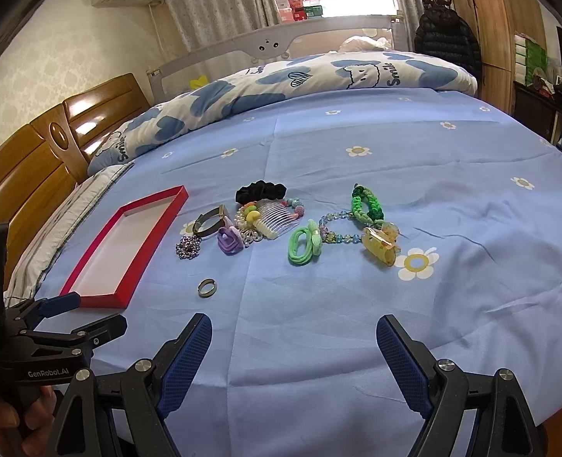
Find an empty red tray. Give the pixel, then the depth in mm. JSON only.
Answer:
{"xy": [94, 253], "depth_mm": 400}

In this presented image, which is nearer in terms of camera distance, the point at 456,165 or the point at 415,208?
the point at 415,208

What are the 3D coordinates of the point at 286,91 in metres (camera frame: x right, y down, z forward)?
(0.016, -0.556, 0.851)

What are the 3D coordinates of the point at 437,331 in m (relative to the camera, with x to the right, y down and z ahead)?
(0.127, 0.081, 0.150)

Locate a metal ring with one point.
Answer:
(207, 287)

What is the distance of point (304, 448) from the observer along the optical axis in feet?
0.36

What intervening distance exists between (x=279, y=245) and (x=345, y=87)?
843mm

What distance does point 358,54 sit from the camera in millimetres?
906

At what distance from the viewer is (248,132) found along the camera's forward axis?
2.287 feet

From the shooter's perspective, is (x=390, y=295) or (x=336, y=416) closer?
(x=336, y=416)

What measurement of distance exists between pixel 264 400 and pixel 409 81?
1.14 meters

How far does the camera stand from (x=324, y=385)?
14.6 centimetres

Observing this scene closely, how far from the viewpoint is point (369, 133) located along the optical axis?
0.50 metres

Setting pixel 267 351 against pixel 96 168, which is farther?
pixel 96 168

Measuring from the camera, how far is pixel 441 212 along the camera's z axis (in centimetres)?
25.8

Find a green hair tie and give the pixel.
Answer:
(305, 247)

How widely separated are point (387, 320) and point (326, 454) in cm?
11.1

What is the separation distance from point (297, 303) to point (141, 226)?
1.277ft

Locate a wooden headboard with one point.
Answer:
(36, 148)

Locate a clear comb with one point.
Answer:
(281, 218)

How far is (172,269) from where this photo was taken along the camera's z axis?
30.2 cm

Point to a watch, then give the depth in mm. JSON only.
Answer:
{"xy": [210, 222], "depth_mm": 372}

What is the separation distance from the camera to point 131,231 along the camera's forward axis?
0.44 meters
